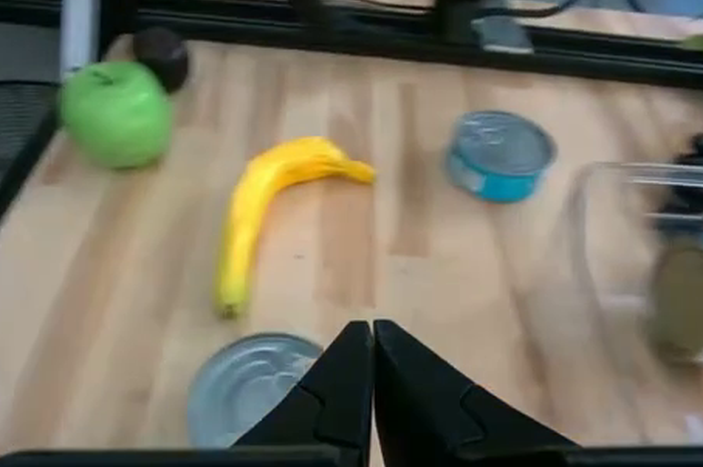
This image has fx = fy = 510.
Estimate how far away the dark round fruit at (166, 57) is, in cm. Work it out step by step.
Physical span ≈ 5.3 cm
Edge pixels: (142, 32), (186, 77)
Apparent span = √((186 − 142)² + (77 − 32)²) = 63 px
Distance = focal length × physical span ÷ apparent span = 510 × 5.3 ÷ 63 = 42.9 cm
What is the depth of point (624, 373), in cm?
32.6
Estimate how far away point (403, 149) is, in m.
0.46
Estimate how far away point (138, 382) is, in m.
0.30
